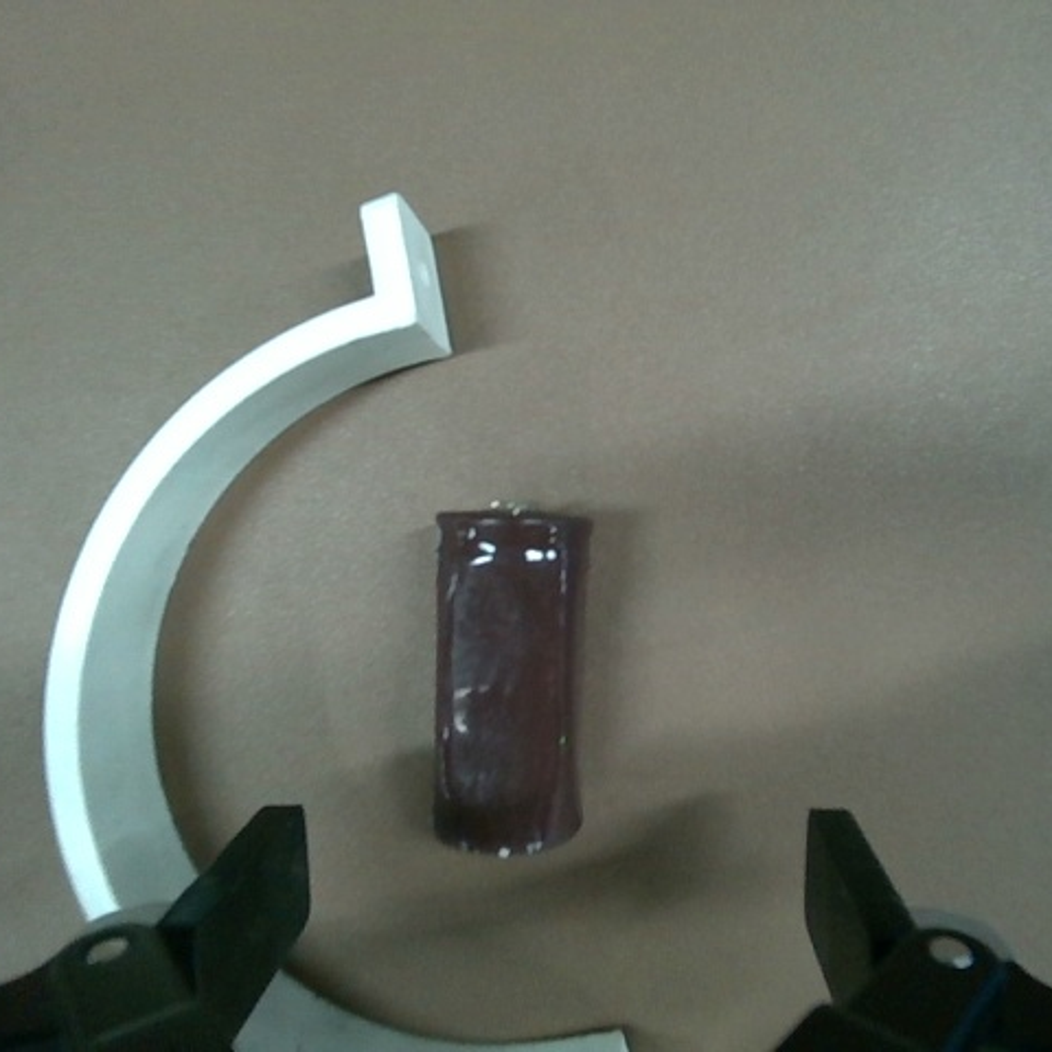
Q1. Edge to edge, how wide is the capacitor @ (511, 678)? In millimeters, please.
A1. 26 mm, roughly.

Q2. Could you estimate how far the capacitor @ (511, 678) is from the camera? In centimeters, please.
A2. The depth is 15.8 cm.

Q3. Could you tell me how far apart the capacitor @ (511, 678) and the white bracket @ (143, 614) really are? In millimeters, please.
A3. Close to 77 mm.

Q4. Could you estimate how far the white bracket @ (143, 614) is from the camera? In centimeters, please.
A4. About 17.0 cm from the camera.

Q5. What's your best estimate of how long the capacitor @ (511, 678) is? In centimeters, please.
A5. It's about 6.4 cm long.

